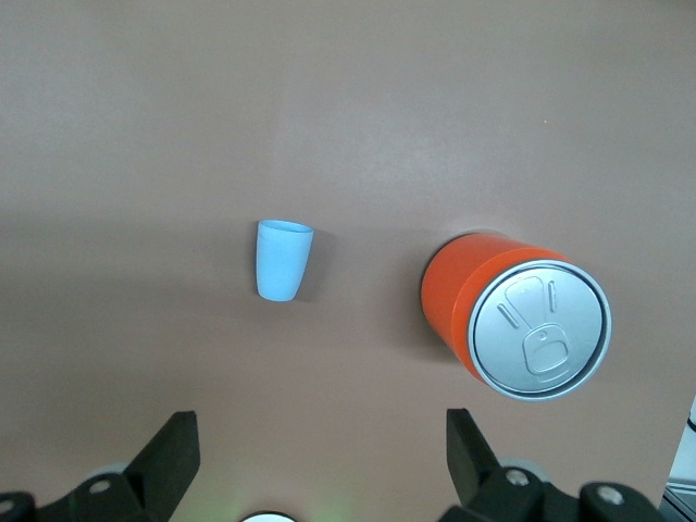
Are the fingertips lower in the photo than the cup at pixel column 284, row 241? Yes.
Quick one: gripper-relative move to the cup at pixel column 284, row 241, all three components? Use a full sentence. To touch the cup at pixel column 284, row 241, the robot must shift its gripper 75 mm to the left, 40 mm up and 418 mm forward.
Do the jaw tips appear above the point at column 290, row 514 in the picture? Yes.
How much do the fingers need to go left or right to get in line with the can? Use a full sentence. For the fingers to line up with the can, the hand should shift 207 mm to the right.
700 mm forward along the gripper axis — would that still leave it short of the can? No.
